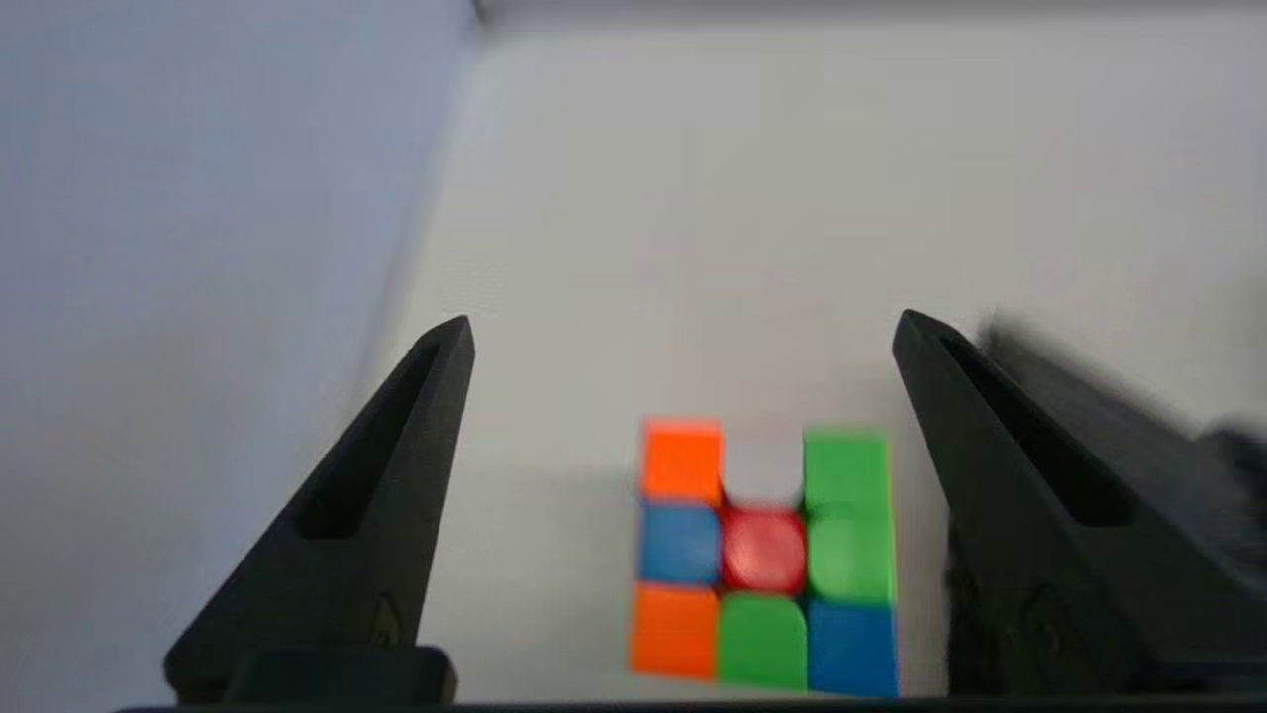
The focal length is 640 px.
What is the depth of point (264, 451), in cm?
18.4
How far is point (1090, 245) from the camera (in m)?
0.22
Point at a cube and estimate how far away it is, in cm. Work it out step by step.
Position in the image: (763, 645)
Opposite edges: (720, 636), (806, 644)
Size in pixels = √((806 − 720)² + (644 − 636)²) = 86 px
True size ≈ 1.8 cm
Depth = focal length × true size / size in pixels = 640 × 1.8 / 86 = 13.4 cm
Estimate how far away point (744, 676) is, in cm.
13.4
